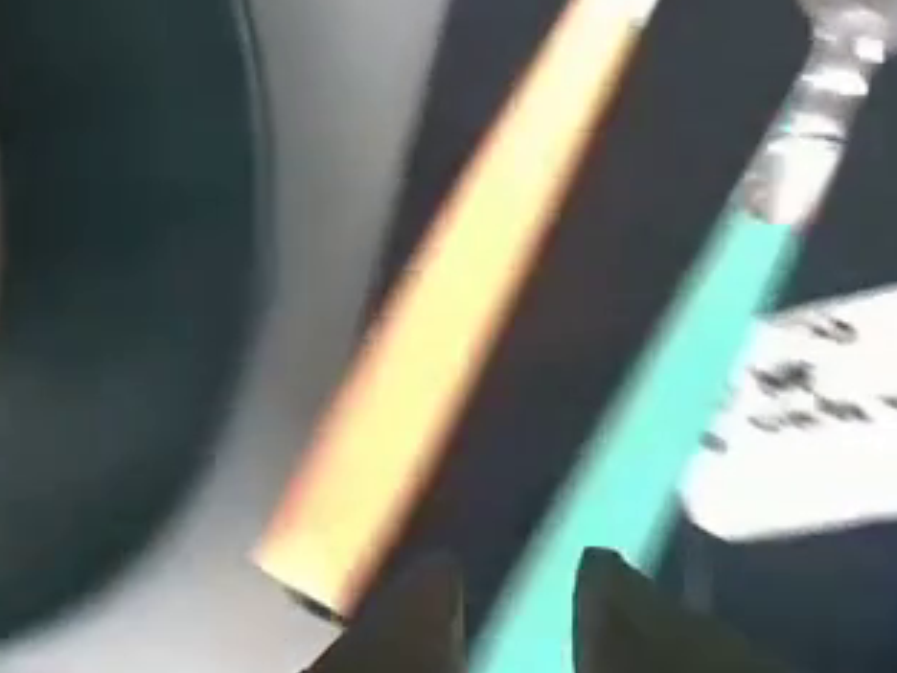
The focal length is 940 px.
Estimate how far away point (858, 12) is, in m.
0.132
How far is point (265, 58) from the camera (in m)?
0.162
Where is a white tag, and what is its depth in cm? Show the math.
Pixel: (855, 415)
Endpoints: (830, 301), (862, 523)
Apparent size = √((862 − 830)² + (523 − 301)²) = 224 px
Real size ≈ 3.7 cm
Distance from the camera = focal length × real size ÷ apparent size = 940 × 3.7 ÷ 224 = 15.5 cm
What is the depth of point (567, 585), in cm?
16.1
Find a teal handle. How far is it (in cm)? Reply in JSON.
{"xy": [654, 450], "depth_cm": 15.5}
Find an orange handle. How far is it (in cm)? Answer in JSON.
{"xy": [438, 335], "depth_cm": 15.9}
